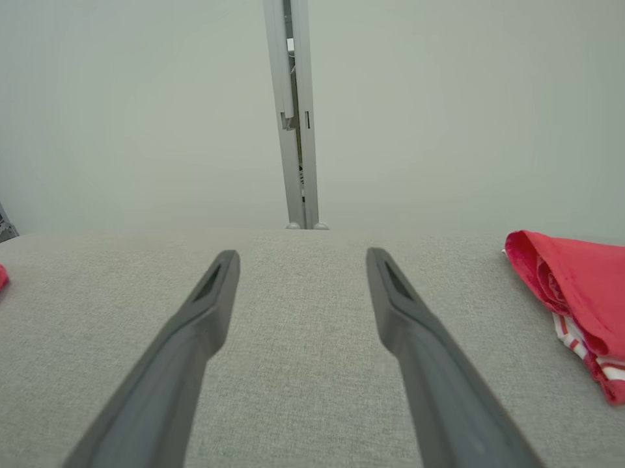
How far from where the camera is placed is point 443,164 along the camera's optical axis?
685mm

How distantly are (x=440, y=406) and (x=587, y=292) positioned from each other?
0.931 feet

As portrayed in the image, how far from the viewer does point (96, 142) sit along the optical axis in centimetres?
79.7

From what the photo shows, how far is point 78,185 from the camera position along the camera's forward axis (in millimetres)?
875

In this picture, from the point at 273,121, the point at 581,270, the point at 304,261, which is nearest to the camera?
the point at 581,270

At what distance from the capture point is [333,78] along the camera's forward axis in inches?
25.26

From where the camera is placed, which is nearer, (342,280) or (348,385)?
(348,385)

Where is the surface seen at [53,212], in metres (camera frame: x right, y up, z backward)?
(-0.813, 0.069, -0.941)

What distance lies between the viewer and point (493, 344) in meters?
0.266

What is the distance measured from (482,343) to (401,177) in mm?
496

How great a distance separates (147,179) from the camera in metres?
0.823

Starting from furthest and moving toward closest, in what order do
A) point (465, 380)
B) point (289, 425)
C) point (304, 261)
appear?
point (304, 261)
point (289, 425)
point (465, 380)

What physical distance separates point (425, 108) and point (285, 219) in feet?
1.298

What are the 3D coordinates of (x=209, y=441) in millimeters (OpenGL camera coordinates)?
(-68, -138, -206)

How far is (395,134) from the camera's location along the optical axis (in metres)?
0.673

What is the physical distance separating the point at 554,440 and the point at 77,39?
40.10 inches

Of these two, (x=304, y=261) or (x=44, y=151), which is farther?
(x=44, y=151)

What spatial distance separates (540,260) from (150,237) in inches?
19.61

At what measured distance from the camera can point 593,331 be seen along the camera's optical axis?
234mm

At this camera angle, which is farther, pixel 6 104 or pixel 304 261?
pixel 6 104

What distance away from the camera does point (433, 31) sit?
57.8 centimetres

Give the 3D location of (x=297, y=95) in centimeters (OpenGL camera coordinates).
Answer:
(-3.2, 29.3, -67.3)

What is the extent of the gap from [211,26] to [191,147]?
0.865ft
